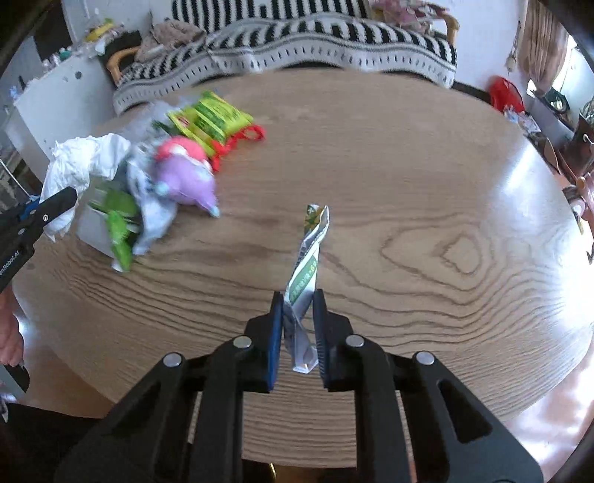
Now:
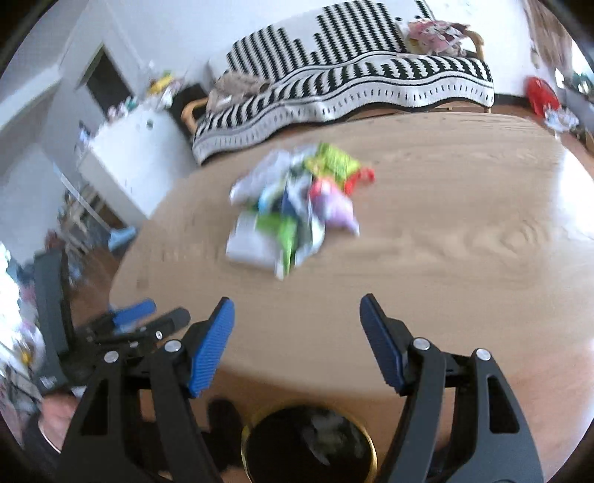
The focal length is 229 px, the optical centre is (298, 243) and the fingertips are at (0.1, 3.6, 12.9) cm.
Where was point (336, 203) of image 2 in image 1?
[183, 176]
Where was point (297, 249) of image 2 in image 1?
[138, 233]
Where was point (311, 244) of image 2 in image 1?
[146, 229]
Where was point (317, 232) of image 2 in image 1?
[157, 212]
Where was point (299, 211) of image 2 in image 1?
[132, 187]
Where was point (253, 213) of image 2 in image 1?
[102, 185]
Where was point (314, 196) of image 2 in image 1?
[155, 167]
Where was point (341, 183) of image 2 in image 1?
[214, 144]
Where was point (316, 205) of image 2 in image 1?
[155, 178]
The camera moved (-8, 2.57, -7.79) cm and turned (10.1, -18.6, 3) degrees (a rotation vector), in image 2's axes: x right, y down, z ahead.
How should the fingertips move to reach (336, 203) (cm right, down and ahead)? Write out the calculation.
In image 1: (183, 176)
Lens distortion: too large to triangulate
Depth: about 25.8 cm
Right of the camera: about 4.4 cm
Down from the camera: about -4.6 cm
From the fingertips = (right, down, depth) - fingertips = (4.4, -4.6, 25.8) - (0.1, 3.6, 12.9) = (4.3, -8.2, 12.9) cm
Between the fingers? no
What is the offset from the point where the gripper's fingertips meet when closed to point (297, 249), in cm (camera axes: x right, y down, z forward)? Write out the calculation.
In image 1: (138, 233)
Lens distortion: too large to triangulate
Depth: about 26.8 cm
Right of the camera = (x - centre x) * depth / focal length = (297 - 298) * 26.8 / 229 = -0.1 cm
Down from the camera = (y - centre y) * depth / focal length = (249 - 243) * 26.8 / 229 = 0.7 cm
From the fingertips = (right, down, depth) - fingertips = (-0.1, 0.7, 26.8) - (0.1, 3.6, 12.9) = (-0.2, -2.9, 13.9) cm
Between the fingers? no
